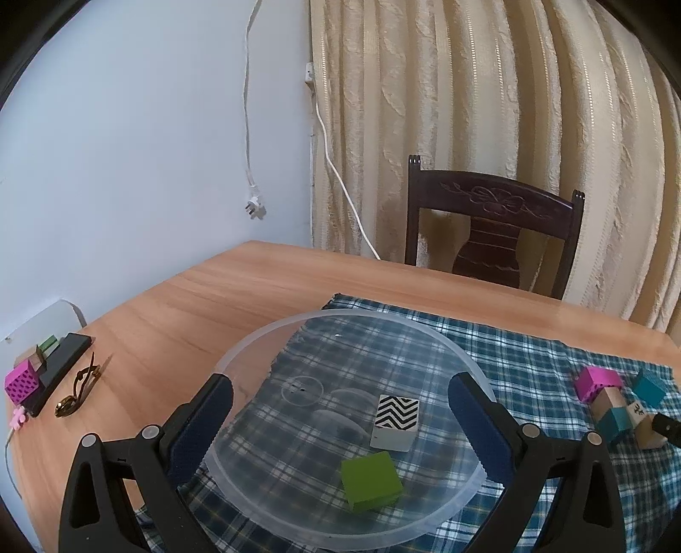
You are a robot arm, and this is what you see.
How far back from the lens is the green cube at (371, 481), in inches?
4.7

Say the depth of point (354, 167). (Unit: inches)
26.1

How far off is the zigzag-patterned block at (395, 421) from whoever took this picture, in inches?
6.2

What distance separates point (416, 510) from the camera, in inches?
4.8

Estimate the real-world distance between point (428, 126) and the green cube at (371, 481). (Unit: inches)
26.2

